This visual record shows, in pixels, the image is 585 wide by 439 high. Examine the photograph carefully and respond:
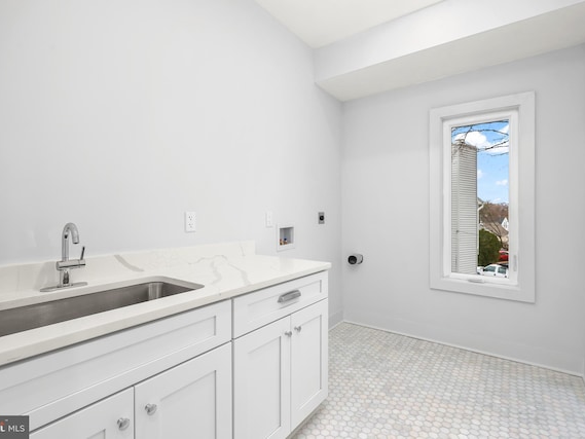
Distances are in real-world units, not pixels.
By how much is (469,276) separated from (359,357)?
120cm

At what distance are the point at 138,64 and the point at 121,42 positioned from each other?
109 mm

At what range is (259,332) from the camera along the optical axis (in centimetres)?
134

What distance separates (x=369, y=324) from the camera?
3165 mm

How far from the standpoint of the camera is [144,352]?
93 cm

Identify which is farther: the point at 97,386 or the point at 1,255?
the point at 1,255

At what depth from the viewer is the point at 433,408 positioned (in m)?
1.84

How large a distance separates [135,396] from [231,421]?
0.46m

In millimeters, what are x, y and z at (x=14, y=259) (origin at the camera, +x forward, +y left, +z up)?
(1199, 1079, -156)

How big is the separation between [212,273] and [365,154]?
7.22 feet

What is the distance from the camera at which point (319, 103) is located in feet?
9.70

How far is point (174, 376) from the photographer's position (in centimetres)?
101

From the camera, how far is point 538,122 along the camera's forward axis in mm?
2331

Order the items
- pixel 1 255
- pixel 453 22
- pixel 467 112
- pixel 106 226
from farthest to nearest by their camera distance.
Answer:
pixel 467 112
pixel 453 22
pixel 106 226
pixel 1 255

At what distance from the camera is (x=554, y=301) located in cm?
231

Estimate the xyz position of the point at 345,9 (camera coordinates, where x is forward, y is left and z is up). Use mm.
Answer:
(2331, -394, 1551)

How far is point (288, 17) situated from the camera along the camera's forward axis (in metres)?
2.44

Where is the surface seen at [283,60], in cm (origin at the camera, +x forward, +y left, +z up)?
(252, 8, 128)

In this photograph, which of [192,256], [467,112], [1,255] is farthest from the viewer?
[467,112]

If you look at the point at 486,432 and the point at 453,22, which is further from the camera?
the point at 453,22

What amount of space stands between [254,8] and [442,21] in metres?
1.33

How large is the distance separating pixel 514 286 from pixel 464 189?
2.87 feet

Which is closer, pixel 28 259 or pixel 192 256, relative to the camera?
pixel 28 259
